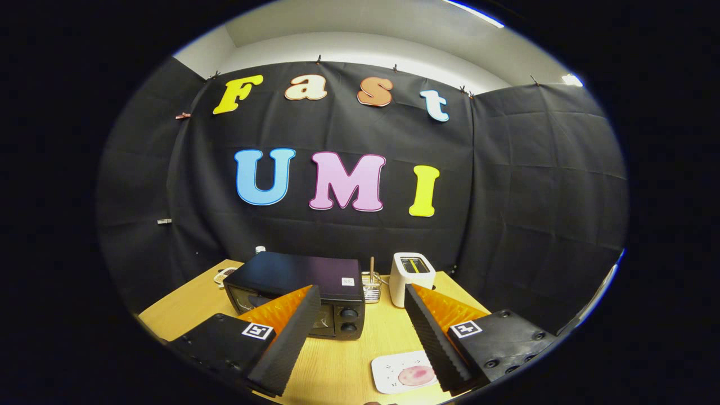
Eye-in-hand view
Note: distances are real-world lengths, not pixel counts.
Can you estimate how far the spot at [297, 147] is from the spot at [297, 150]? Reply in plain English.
The straight-line distance between the spot at [297, 150] and the spot at [297, 147] is 0.020 m.

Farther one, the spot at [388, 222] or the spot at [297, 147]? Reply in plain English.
Seen from the camera, of the spot at [388, 222] and the spot at [297, 147] the further one is the spot at [388, 222].

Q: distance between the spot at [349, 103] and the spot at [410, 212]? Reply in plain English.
The spot at [349, 103] and the spot at [410, 212] are 0.752 m apart.

